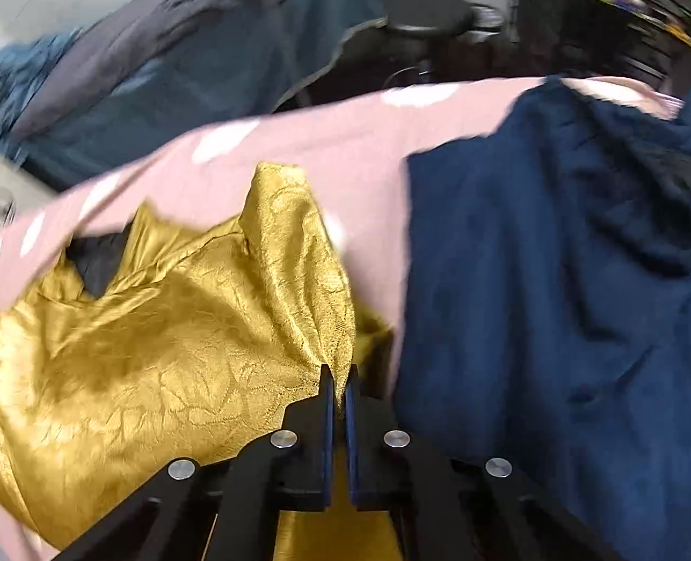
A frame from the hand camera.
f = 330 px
From the lens, the round black stool at column 426, row 15 is about 65.0 cm away.
Of the point at column 456, row 62 and the point at column 219, row 425, the camera is closer to the point at column 219, row 425.
Relative to the camera, the point at column 281, row 103 sits at a depth of 78.8 cm.
The range from the camera to the point at column 126, row 55 is 57.0 cm.
Straight-line distance, the round black stool at column 426, row 15 to the point at column 132, row 359: 96.5 cm.
